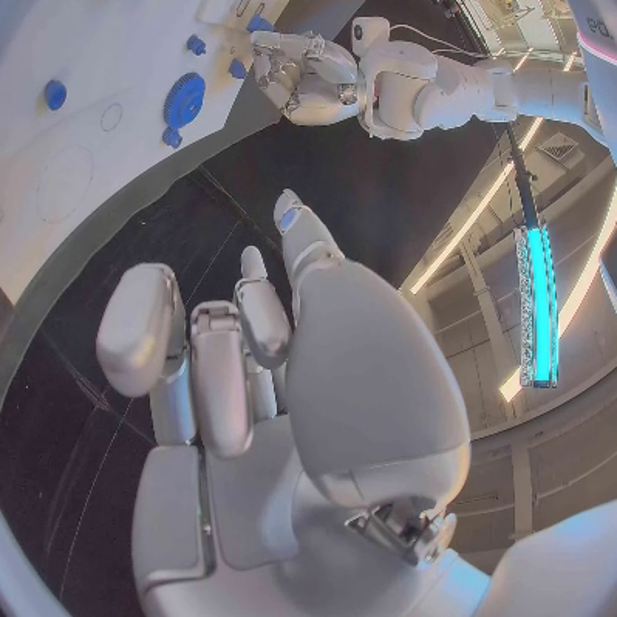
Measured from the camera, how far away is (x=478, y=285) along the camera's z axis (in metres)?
1.897

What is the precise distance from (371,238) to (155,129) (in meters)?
1.148

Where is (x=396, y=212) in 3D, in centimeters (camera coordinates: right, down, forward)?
(51.1, -43.9, 108.8)

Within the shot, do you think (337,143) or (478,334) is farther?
(478,334)

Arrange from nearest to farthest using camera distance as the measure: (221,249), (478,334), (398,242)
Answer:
(221,249)
(398,242)
(478,334)

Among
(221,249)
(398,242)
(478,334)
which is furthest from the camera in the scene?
(478,334)

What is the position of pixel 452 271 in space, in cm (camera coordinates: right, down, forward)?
(222.9, -42.8, 275.5)

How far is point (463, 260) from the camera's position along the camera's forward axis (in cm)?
259.0

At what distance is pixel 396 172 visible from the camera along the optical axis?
0.970 m

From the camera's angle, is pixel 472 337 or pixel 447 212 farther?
pixel 472 337

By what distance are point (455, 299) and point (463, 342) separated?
524 mm

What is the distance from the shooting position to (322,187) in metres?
0.994

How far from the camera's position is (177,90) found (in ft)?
0.499

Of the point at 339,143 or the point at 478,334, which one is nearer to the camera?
the point at 339,143

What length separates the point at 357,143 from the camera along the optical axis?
0.888m

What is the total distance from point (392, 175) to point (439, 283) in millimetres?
2429

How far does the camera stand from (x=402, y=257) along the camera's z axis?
1.242 metres

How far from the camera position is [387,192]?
1027 mm

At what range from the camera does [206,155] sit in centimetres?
35.9

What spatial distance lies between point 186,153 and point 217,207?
65.8 cm

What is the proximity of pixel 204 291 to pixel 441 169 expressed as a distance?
4.460 feet

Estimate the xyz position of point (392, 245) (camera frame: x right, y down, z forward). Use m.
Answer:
(0.512, -0.306, 1.190)

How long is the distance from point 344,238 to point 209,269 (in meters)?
0.730
